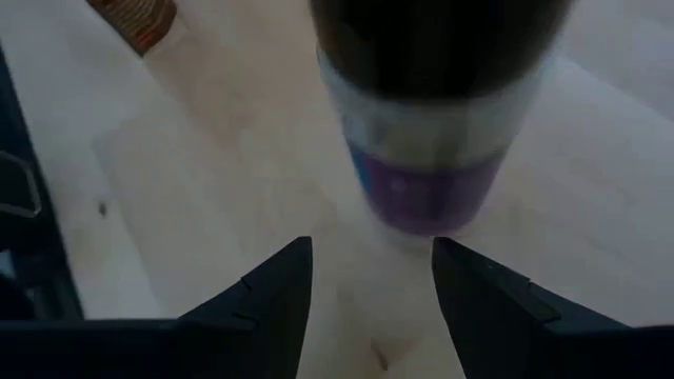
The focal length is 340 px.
Question: Find the distance between pixel (343,264) and the camera. I need it in meters. Round it.
Answer: 0.14 m

Question: Find the distance between pixel (240,254) and the camera. I need it in meters. Round it.
Answer: 0.15 m

Question: Find the distance between pixel (174,105) and the camera. I need it in meters. Round it.
Answer: 0.20 m

Question: Find the distance between pixel (24,115) and the camera. I need it in meters. Round it.
Answer: 0.22 m

Question: Find the distance between pixel (151,317) and the camera. I need it in meters. Round it.
Answer: 0.15 m

Question: Find the distance between pixel (396,297) and the camera. I need it in meters. Round it.
Answer: 0.13 m

Question: Tell me the distance from the viewpoint to pixel (501,334). I need it in meters. Round it.
Answer: 0.07 m

